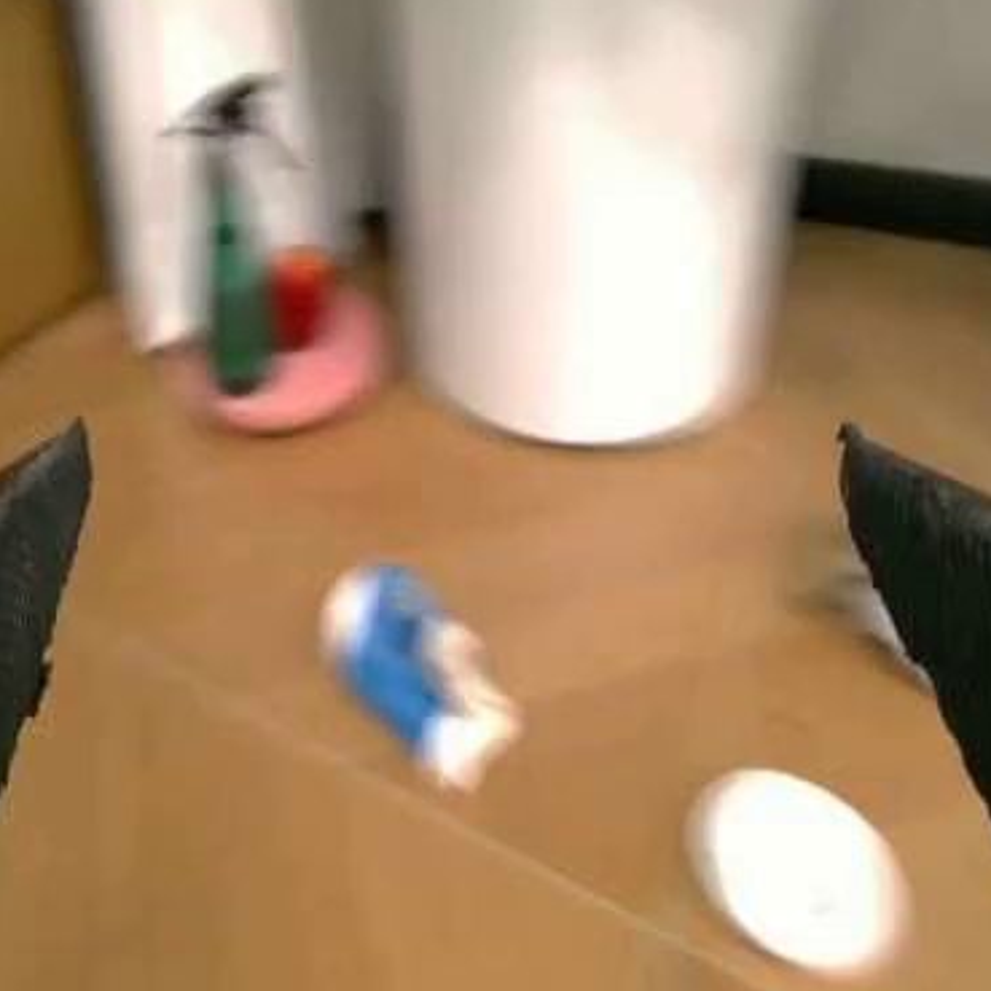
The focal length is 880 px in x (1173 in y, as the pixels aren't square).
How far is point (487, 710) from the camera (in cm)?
57.6
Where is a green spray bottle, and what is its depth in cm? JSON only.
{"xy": [237, 288], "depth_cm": 85.5}
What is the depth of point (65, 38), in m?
0.987
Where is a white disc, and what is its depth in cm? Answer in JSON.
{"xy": [793, 866], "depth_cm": 48.6}
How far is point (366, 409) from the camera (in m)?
0.859
